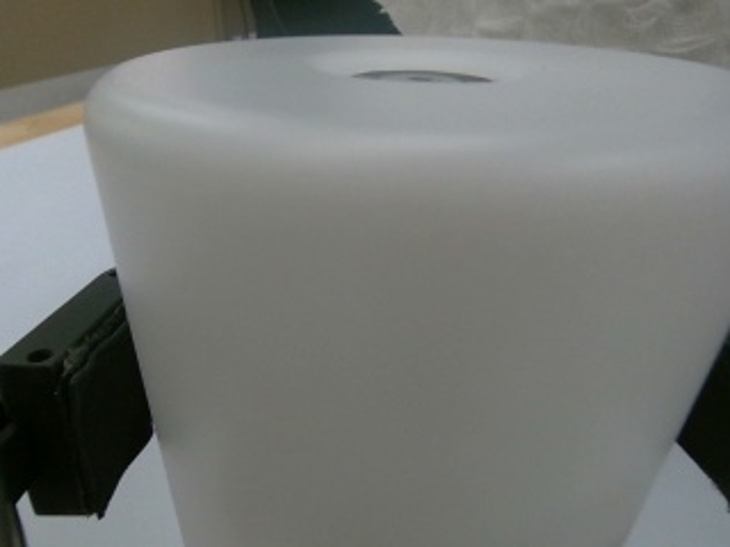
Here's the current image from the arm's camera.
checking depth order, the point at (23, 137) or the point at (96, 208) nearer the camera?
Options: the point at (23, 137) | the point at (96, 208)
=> the point at (96, 208)
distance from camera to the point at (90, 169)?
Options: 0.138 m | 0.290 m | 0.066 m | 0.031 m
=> 0.290 m
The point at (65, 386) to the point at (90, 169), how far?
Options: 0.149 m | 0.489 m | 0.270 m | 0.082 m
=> 0.270 m
